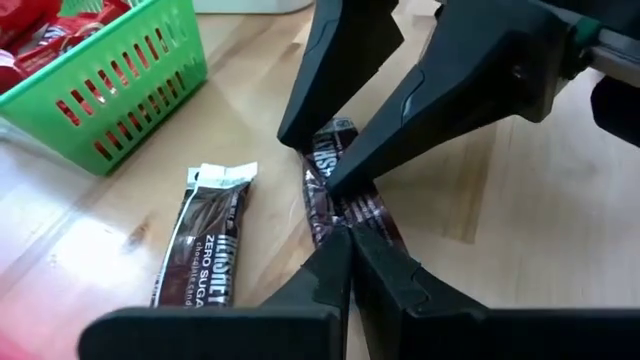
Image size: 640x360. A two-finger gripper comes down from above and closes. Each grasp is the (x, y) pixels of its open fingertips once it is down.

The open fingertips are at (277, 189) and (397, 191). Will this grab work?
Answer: No

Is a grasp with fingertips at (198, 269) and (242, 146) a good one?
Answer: No

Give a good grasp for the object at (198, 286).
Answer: [[159, 233], [273, 229]]

